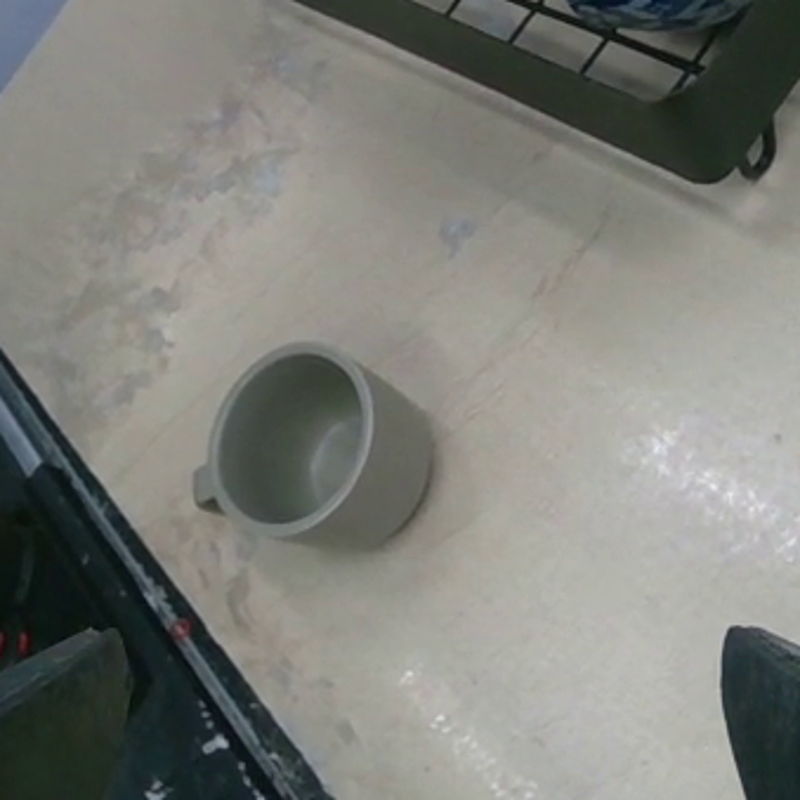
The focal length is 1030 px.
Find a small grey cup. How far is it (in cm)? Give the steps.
Position in the image: (317, 444)
Edge pixels: (221, 407), (422, 499)
Apparent size = sqrt((422 - 221)^2 + (499 - 407)^2) = 221 px
True size: about 7.7 cm
Depth = focal length * true size / apparent size = 1030 * 7.7 / 221 = 35.9 cm
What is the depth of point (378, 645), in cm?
35.8
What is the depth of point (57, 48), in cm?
58.1
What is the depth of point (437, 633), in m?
0.348
